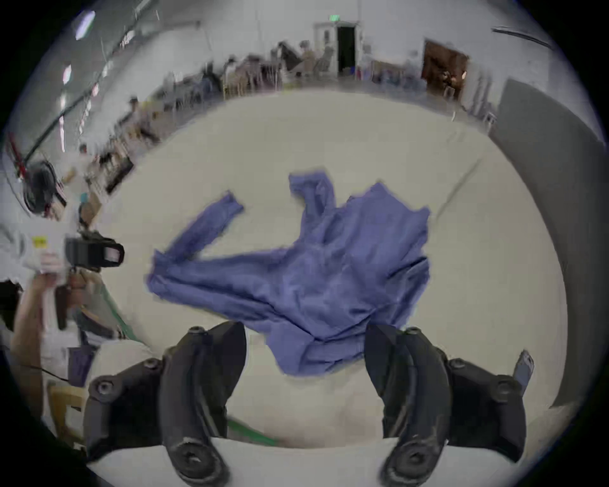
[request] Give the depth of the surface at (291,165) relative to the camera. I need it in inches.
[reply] 16.9 inches
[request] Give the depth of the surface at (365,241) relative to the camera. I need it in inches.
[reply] 11.3 inches
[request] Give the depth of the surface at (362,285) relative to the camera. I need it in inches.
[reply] 9.9 inches
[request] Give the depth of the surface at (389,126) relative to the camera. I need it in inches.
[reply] 21.1 inches
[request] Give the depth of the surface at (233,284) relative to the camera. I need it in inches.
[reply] 10.7 inches
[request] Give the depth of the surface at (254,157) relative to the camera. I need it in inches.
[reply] 19.0 inches
